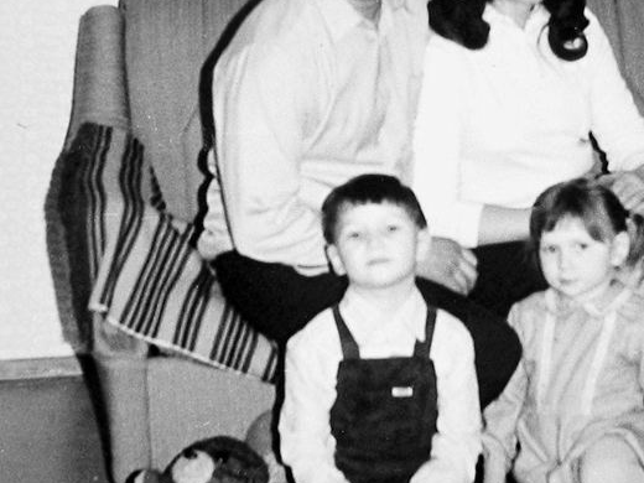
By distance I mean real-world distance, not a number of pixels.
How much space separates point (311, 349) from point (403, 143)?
47 centimetres

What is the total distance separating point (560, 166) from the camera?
2.23m

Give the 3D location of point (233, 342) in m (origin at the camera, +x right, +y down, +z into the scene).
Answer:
(-0.15, 0.17, 2.12)

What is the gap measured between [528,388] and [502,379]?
0.25ft

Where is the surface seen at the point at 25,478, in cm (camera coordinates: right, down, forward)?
(-57, 46, 246)

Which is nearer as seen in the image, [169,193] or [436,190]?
[436,190]

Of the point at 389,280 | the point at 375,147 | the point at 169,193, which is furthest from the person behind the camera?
the point at 169,193

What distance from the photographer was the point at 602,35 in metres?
2.35

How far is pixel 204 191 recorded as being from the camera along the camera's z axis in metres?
2.55

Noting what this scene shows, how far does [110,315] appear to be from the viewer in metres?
2.11

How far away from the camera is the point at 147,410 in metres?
2.19

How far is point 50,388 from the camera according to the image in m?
3.05

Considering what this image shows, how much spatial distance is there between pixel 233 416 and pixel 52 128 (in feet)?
3.68

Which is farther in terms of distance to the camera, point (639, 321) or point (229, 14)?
point (229, 14)

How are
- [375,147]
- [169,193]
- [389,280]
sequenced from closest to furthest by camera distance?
[389,280] < [375,147] < [169,193]

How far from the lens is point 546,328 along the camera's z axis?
6.47 ft

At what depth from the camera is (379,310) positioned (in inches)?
73.0

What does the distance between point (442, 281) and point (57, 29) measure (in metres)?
1.36

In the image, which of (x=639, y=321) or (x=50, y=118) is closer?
(x=639, y=321)

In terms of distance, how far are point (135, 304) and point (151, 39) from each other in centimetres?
75

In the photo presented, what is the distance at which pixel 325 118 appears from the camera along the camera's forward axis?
204cm

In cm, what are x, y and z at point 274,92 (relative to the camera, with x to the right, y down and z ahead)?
(-7, -24, 196)

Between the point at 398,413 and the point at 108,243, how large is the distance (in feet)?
2.00
